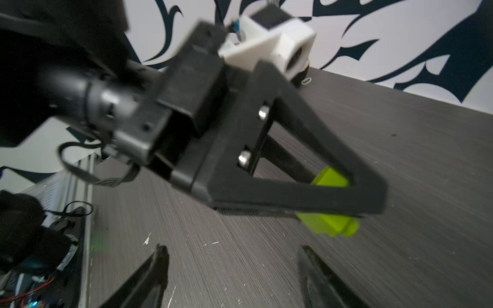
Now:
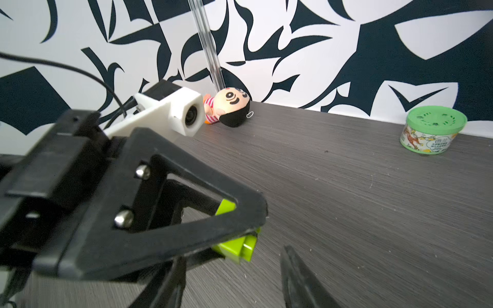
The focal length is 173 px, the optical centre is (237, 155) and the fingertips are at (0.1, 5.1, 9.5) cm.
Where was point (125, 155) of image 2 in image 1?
[250, 90]
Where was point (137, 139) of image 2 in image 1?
[262, 74]
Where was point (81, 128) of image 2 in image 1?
[215, 46]
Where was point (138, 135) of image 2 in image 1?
[263, 70]
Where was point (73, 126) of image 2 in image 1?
[207, 41]
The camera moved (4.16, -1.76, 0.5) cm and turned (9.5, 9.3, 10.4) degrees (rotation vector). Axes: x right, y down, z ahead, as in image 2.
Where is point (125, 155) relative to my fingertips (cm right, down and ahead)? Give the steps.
Same point in image 1: (250, 90)
Lens distortion: small
Without the rotation = (250, 90) rotated by (-9.5, -9.3, -10.4) degrees = (213, 122)
Parallax in x = 213 - 125 = 88 px
Pixels from centre = 213 - 237 = -24 px
Depth = (focal length * move right - pixels from centre * move ahead) / parallax = (173 * 4.16 - (-24) * 0.5) / 88 = (719.68 - (-12)) / 88 = 731.68 / 88 = 8.3 cm
Right of the camera = (x - centre x) * depth / focal length = (125 - 237) * 8.3 / 173 = -5.4 cm
Down from the camera = (y - centre y) * depth / focal length = (155 - 155) * 8.3 / 173 = 0.0 cm
From the fingertips = (right, down, depth) - fingertips = (-5.4, 0.0, 8.3) - (0.1, 5.1, 9.5) = (-5.5, -5.1, -1.2) cm
Between the fingers? no
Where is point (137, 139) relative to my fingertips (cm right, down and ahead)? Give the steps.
Same point in image 1: (262, 74)
Lens distortion: small
Without the rotation = (262, 74) rotated by (-9.5, -9.3, -10.4) degrees = (222, 106)
Parallax in x = 222 - 137 = 85 px
Pixels from centre = 222 - 237 = -15 px
Depth = (focal length * move right - pixels from centre * move ahead) / parallax = (173 * 4.16 - (-15) * 0.5) / 85 = (719.68 - (-7.5)) / 85 = 727.18 / 85 = 8.6 cm
Right of the camera = (x - centre x) * depth / focal length = (137 - 237) * 8.6 / 173 = -5.0 cm
Down from the camera = (y - centre y) * depth / focal length = (139 - 155) * 8.6 / 173 = -0.8 cm
From the fingertips = (right, down, depth) - fingertips = (-5.0, -0.8, 8.6) - (0.1, 5.1, 9.5) = (-5.1, -5.9, -0.9) cm
Between the fingers? no
